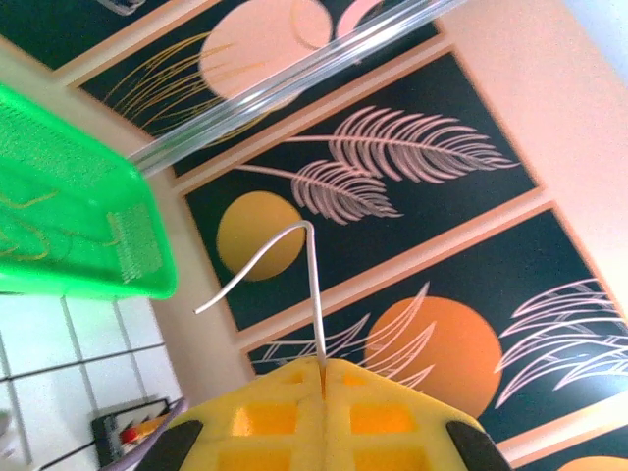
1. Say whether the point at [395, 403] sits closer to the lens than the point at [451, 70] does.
Yes.
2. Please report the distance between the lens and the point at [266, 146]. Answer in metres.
Approximately 0.795 m.
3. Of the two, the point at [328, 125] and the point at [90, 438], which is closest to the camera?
The point at [90, 438].
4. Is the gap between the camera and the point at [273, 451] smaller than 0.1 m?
Yes.
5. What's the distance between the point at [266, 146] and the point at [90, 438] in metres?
Approximately 0.569 m.
